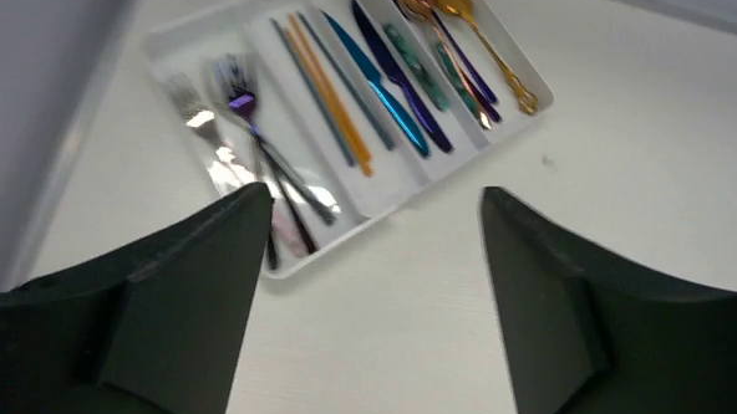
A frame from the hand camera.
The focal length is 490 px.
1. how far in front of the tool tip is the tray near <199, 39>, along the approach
I'd say 12.5 inches.
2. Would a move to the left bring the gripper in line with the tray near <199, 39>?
yes
